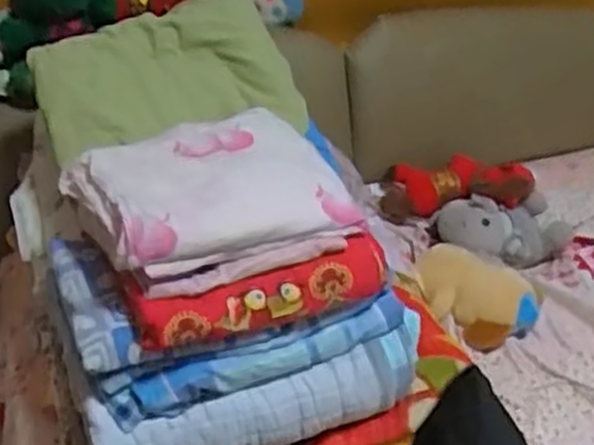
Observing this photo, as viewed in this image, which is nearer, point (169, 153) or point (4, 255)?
point (169, 153)

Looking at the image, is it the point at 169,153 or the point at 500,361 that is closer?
the point at 169,153

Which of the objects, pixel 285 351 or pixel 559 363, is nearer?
pixel 285 351

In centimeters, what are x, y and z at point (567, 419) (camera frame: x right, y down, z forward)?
(45.8, 33.5, 144.3)

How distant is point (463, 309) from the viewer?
160.1cm

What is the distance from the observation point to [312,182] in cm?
113.2

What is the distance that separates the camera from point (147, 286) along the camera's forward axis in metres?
1.014

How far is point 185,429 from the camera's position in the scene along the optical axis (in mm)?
1106

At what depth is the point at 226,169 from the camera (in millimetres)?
1105

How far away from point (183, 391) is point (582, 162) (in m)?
1.439

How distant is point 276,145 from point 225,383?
0.337 m

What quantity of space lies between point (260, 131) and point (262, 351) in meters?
0.321

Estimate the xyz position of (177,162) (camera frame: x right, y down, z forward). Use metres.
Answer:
(-0.165, -0.083, 1.151)

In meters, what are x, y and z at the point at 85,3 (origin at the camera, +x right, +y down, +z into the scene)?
(-0.432, -0.448, 1.698)

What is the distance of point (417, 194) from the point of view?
1.890 m

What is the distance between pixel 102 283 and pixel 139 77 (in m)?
0.446

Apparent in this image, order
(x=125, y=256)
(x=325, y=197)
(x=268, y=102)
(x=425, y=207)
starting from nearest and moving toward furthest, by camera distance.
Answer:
(x=125, y=256)
(x=325, y=197)
(x=268, y=102)
(x=425, y=207)

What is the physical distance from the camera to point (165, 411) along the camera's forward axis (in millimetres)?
1093

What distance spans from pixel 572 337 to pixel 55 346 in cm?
95.3

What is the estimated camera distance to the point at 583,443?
4.604 feet

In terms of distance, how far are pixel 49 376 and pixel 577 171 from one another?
1420 millimetres

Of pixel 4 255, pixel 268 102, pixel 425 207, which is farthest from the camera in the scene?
pixel 425 207

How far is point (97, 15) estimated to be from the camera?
169.5 cm
